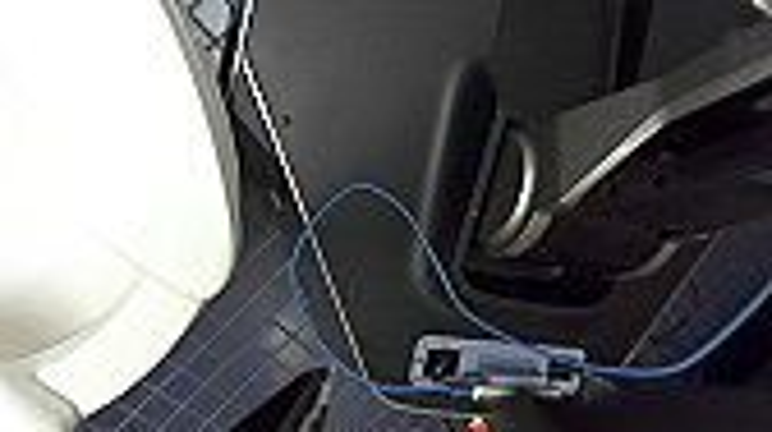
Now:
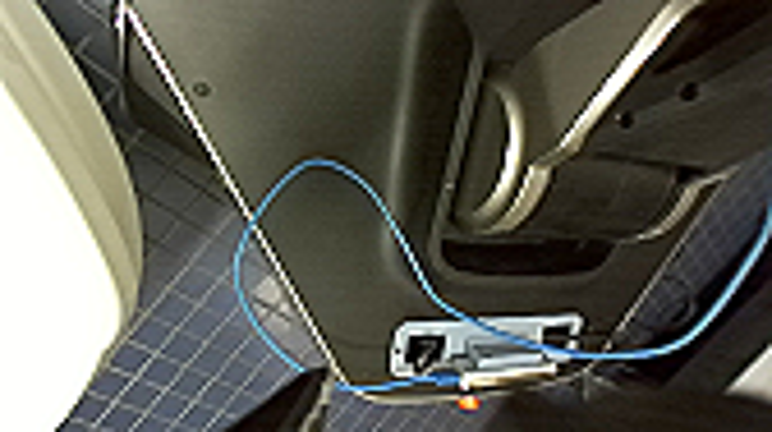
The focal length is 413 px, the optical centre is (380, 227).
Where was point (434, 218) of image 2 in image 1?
[457, 243]
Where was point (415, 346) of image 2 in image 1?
[433, 359]
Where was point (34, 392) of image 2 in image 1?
[145, 330]
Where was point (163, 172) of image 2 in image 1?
hidden
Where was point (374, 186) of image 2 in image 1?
[410, 210]
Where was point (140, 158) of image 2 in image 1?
hidden
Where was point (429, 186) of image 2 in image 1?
[456, 212]
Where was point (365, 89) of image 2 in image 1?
[409, 132]
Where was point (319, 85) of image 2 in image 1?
[373, 125]
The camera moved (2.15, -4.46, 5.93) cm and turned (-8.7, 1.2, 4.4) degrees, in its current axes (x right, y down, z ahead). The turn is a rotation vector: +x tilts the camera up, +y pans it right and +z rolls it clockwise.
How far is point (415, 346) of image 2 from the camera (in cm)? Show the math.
In image 1: (433, 359)
Lens distortion: small
With the camera's turn undone = (433, 359) rotated by (8.7, -1.2, -4.4) degrees = (430, 289)
Disparity in y = 289 − 346 = -57 px
Pixels from centre = 289 − 227 = 62 px
Depth = (focal length × move down − pixels from centre × move ahead) ÷ disparity = (413 × (-4.46) − 62 × 5.93) ÷ (-57) = (-1841.98 − 367.66) ÷ (-57) = -2209.64 ÷ (-57) = 38.8 cm
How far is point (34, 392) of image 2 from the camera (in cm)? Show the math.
In image 1: (145, 330)
Lens distortion: small
With the camera's turn undone = (145, 330) rotated by (8.7, -1.2, -4.4) degrees = (147, 284)
Disparity in x = 147 − 34 = 113 px
Pixels from centre = 147 − 380 = -233 px
Depth = (focal length × move right − pixels from centre × move ahead) ÷ disparity = (413 × 2.15 − (-233) × 5.93) ÷ 113 = (887.95 − (-1381.69)) ÷ 113 = 2269.64 ÷ 113 = 20.1 cm
